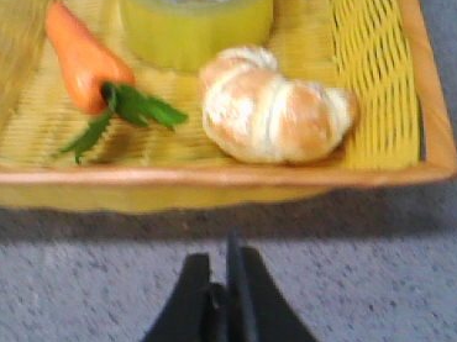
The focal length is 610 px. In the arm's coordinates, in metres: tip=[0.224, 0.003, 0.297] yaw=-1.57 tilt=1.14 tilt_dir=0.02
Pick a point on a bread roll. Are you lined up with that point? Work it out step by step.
Bread roll: at (263, 116)
Going straight down, the gripper lands: below the image
Offset right in the image ≈ 0.018 m
Offset up in the image ≈ 0.173 m
Image right, in the arm's axes = (cos(yaw), sin(yaw)) = (cos(-1.57), sin(-1.57)) = (0.001, -1.000)
Image up, in the arm's axes = (-sin(yaw), cos(yaw)) = (1.000, 0.001)
Move = offset right × image right + offset up × image up = 0.018 × (0.001, -1.000) + 0.173 × (1.000, 0.001) = (0.173, -0.018) m
Goal = tip + move = (0.224, 0.003) + (0.173, -0.018) = (0.397, -0.015) m
Distance to move = √(0.173² + (-0.018)²) = 0.174 m
Lined up (within 0.02 m)? 0.174 ≥ 0.02, so no
